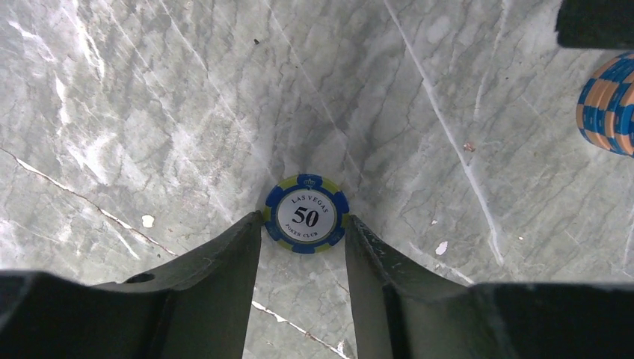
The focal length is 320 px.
### Give me the depth of the poker chip @ (306, 209).
0.146 meters.

### Sideways distance, fingertips to the poker chip @ (306, 209)?
Right by 0.002 meters.

